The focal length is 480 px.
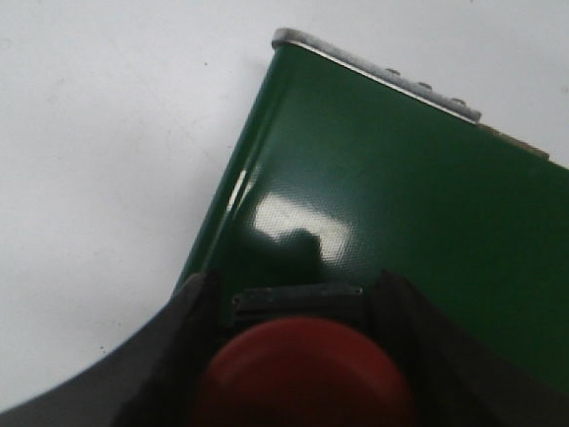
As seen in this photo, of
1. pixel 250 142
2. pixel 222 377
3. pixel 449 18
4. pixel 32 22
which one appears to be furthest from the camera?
pixel 449 18

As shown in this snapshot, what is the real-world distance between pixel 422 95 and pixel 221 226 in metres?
0.09

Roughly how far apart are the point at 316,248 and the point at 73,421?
0.386 ft

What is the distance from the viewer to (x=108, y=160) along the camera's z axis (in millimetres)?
233

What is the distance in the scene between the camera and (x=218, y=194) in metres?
0.18

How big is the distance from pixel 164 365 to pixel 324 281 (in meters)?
0.10

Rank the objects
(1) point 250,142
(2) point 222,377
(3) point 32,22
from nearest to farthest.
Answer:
(2) point 222,377
(1) point 250,142
(3) point 32,22

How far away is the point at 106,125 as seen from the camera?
0.23 m

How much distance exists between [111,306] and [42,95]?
10.4cm

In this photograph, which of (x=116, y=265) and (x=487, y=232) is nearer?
(x=487, y=232)

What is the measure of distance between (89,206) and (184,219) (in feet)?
0.15

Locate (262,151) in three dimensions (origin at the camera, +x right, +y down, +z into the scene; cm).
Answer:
(-0.8, -2.2, 17.1)

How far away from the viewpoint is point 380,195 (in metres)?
0.18

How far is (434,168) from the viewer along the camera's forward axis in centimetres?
17.8

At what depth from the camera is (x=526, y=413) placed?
6.6cm

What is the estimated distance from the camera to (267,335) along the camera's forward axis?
3.68 inches

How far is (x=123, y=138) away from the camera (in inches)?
9.18

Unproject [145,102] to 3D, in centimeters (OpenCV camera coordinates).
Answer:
(-6.7, -5.4, 23.3)

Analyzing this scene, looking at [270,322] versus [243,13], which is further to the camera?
[243,13]

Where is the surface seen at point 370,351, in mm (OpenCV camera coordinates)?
(17, 26, 94)

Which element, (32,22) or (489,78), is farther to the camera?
(489,78)

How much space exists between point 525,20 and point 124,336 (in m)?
0.26

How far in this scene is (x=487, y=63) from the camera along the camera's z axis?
25.1cm
